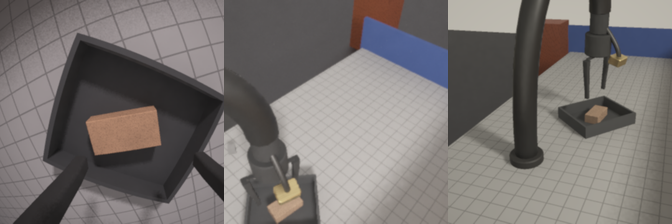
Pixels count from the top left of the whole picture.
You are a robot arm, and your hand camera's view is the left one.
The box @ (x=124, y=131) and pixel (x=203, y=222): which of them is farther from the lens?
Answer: pixel (x=203, y=222)
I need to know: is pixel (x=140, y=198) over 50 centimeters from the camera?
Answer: no
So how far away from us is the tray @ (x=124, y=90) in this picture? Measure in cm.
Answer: 19.6
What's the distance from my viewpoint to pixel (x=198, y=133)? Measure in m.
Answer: 0.182
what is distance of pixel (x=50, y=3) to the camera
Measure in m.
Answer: 0.182
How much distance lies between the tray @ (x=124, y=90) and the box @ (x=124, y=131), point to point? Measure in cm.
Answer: 5.3
